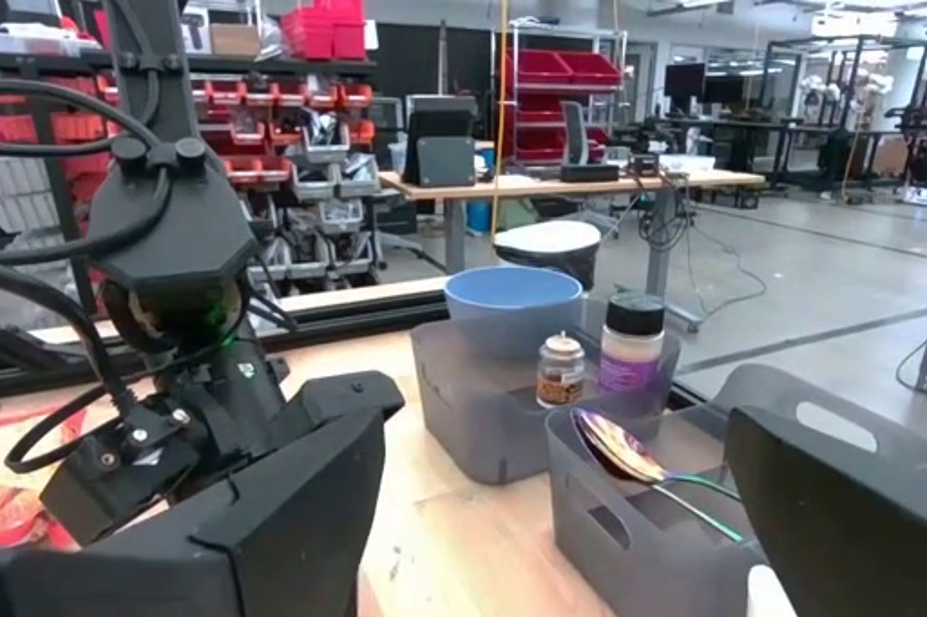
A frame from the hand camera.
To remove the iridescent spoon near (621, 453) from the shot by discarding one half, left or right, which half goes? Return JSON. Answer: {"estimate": "right"}
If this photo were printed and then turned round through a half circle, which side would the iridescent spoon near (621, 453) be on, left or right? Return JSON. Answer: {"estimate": "left"}
